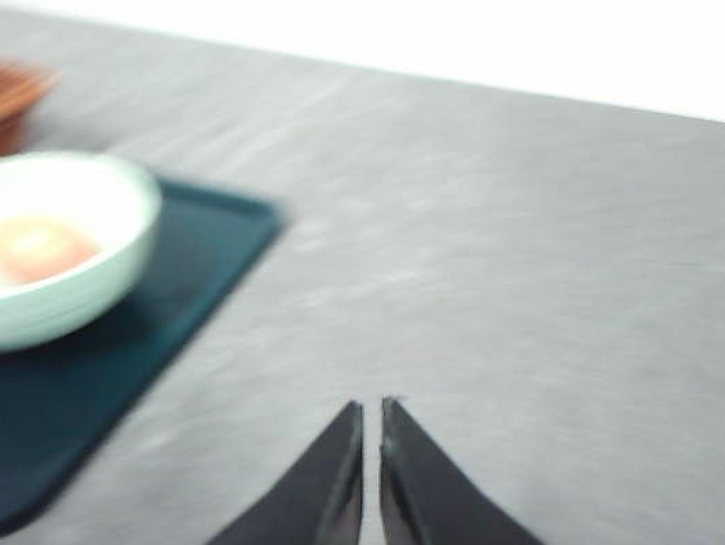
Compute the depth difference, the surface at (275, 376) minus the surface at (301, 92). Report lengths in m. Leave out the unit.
-0.321
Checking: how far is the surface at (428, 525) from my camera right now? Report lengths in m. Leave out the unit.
0.079
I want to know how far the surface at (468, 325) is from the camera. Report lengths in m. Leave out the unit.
0.363
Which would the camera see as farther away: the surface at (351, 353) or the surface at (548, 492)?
surface at (351, 353)
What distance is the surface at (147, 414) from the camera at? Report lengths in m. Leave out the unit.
0.300
